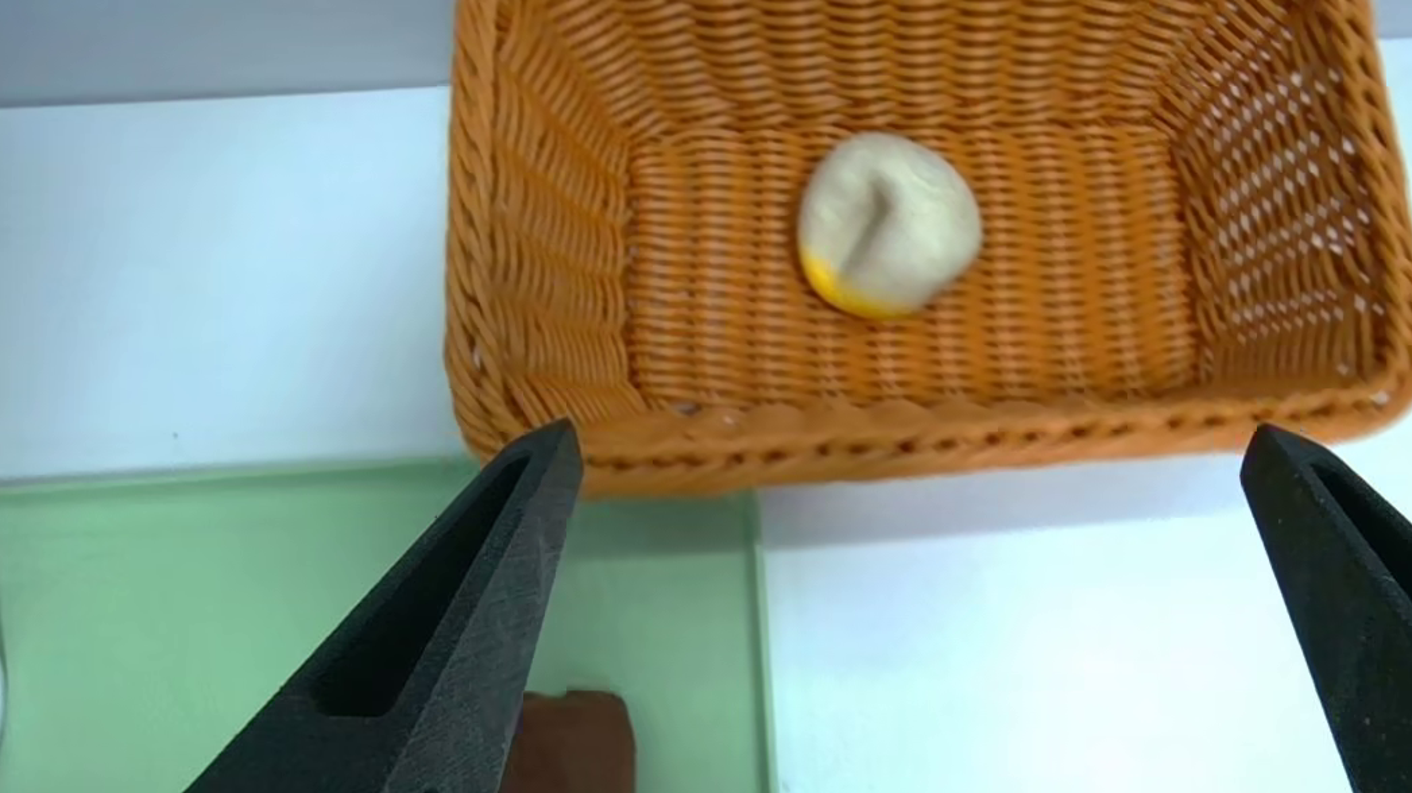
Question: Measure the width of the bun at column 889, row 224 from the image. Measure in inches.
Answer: 2.5 in

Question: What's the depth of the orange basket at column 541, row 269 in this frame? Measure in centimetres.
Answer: 28.8 cm

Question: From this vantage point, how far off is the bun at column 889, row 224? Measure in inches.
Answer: 12.1 in

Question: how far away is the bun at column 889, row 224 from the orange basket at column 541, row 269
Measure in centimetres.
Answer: 11.9 cm

